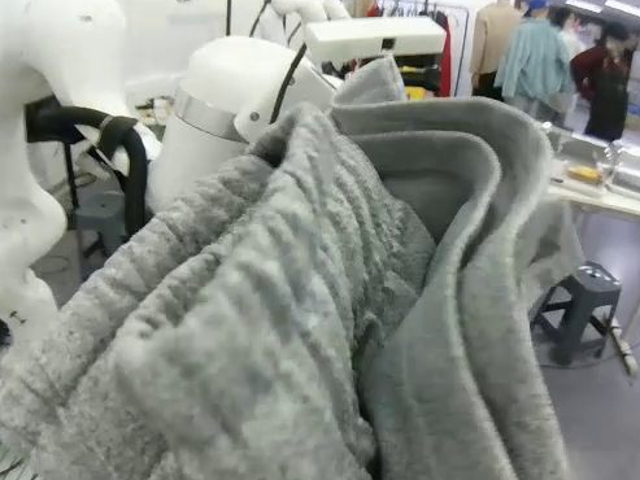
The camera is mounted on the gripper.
[request] For my depth test, please say which of the surface at (531, 43) and the surface at (565, 331) is the farther object.
[reply] The farther one is the surface at (531, 43).
[request] For my depth test, please say which of the surface at (591, 450) and the surface at (519, 56) is the farther object.
[reply] The farther one is the surface at (519, 56).
[request] For my depth test, please say which of the surface at (599, 353) and the surface at (516, 14) is the farther object.
[reply] The farther one is the surface at (516, 14).
[request] Find the distance between the surface at (470, 72) and the surface at (516, 14). Use metres. Roughly is fine.
[reply] I get 0.7 meters.
